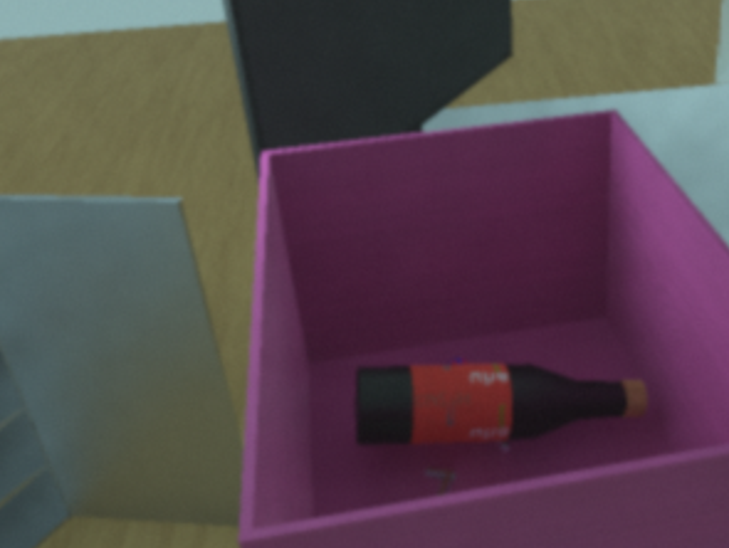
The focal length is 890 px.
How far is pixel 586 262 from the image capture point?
813mm

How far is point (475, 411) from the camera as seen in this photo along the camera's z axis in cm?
67.4

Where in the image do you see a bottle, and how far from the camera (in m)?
(480,403), 0.674 m

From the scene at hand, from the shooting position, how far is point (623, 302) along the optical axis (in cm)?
77.8

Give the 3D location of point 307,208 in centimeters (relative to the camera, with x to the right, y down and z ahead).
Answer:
(-4.6, -5.6, 76.1)

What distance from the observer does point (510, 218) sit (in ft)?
2.56

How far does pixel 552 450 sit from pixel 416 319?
18.7 cm

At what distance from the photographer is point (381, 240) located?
78.4cm

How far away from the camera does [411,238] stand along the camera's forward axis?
0.78 metres

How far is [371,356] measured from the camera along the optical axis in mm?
845

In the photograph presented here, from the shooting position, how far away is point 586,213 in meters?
0.78

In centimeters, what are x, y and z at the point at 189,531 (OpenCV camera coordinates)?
(-34.6, 52.2, 190.2)
